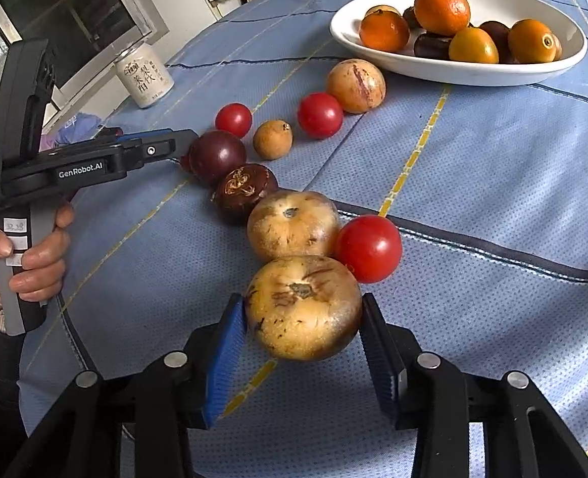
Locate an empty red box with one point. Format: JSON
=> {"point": null}
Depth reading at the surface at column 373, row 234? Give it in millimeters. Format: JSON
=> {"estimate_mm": 126}
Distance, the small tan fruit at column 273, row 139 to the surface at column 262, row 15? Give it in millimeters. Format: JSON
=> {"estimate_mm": 446}
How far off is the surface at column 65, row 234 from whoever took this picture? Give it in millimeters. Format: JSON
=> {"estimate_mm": 188}
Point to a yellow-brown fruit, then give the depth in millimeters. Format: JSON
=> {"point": [303, 308], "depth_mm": 105}
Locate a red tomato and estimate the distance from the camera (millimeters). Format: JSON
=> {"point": [369, 249], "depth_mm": 124}
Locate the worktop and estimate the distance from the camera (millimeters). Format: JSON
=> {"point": [504, 201], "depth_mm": 136}
